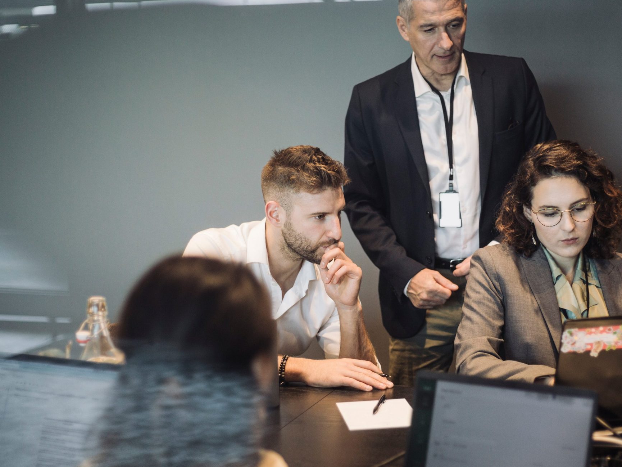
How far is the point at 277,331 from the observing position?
1.53 meters

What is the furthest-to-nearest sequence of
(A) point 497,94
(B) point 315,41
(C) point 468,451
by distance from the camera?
(A) point 497,94
(B) point 315,41
(C) point 468,451

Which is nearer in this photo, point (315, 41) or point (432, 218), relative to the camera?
point (315, 41)

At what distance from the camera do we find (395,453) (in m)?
1.04

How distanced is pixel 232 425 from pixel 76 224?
1.13 feet

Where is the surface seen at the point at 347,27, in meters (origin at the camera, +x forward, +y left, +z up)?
(1.51, -0.09, 0.49)

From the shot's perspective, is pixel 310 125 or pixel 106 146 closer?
pixel 106 146

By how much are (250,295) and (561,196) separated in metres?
1.09

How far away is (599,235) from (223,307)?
3.90 ft

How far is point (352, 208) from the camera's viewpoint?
74.6 inches

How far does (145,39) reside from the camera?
92 centimetres

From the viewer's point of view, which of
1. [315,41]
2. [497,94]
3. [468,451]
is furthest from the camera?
[497,94]

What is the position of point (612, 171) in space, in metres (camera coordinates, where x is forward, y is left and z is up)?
(1.25, -0.61, 0.13)

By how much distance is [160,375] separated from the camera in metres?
0.64

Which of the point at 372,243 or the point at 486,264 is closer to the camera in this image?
the point at 486,264

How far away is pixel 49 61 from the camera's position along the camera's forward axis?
835mm

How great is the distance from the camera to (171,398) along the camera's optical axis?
0.66 m

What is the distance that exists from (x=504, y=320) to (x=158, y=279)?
104 cm

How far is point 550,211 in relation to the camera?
1478mm

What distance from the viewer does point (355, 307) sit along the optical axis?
1.66 meters

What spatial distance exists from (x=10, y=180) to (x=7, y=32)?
18 centimetres

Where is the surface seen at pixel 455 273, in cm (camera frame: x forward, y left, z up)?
(167, -38, -11)

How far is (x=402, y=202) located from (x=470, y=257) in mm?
268
